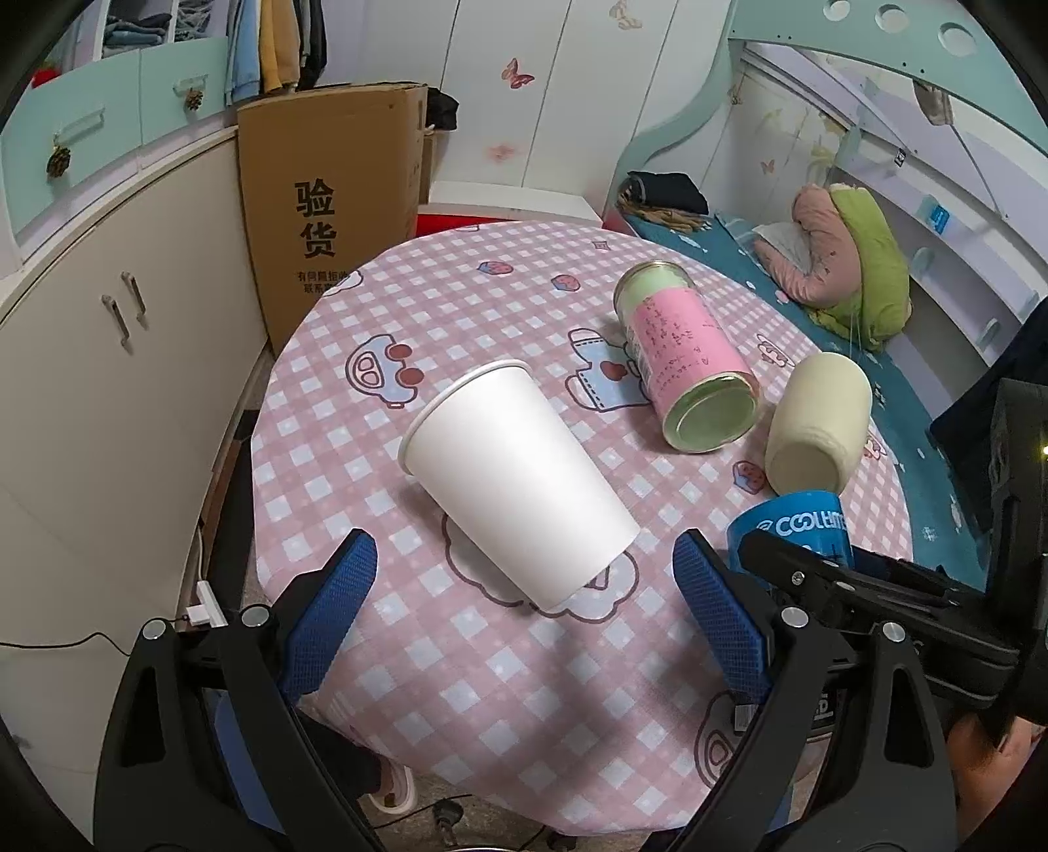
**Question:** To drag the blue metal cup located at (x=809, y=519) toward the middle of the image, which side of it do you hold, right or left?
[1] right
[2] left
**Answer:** 2

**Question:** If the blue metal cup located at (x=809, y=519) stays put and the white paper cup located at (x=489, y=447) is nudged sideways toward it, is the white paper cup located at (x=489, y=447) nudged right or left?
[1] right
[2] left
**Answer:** 1

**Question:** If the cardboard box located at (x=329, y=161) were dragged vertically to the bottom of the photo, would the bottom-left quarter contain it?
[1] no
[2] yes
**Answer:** 2

